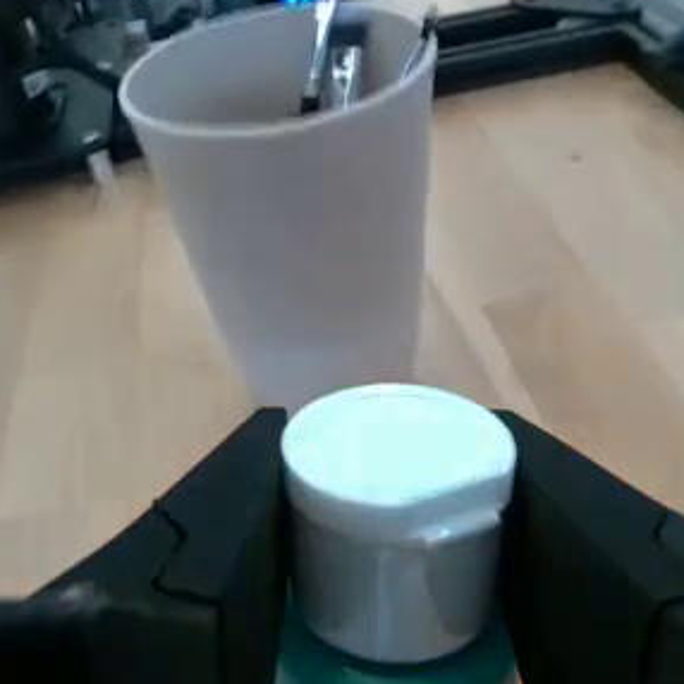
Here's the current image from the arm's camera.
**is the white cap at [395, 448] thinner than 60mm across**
yes

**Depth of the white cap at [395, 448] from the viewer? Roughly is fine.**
9cm

